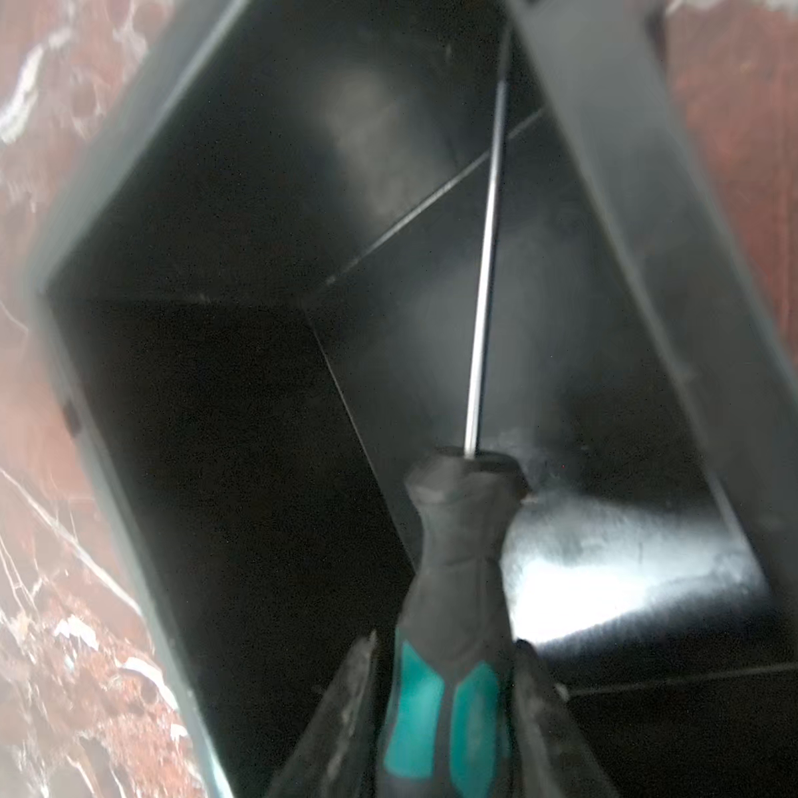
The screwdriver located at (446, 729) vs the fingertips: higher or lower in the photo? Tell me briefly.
The screwdriver located at (446, 729) is lower in the photo.
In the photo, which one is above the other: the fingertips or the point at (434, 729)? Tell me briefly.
In the photo, the fingertips are above the point at (434, 729).
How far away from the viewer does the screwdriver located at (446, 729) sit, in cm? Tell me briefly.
Approximately 7 centimetres.
